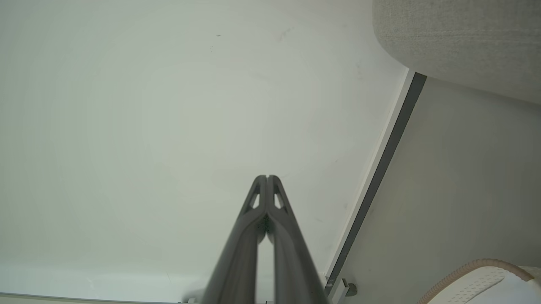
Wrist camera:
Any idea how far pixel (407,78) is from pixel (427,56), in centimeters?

About 41.1cm apart.

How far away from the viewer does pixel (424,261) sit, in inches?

About 22.5in.

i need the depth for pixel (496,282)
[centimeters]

I'd estimate 24.8cm.

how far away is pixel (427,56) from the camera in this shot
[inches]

Roughly 9.5in from the viewpoint.

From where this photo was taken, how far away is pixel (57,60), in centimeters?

It's 50.3cm away.

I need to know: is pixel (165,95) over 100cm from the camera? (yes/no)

no

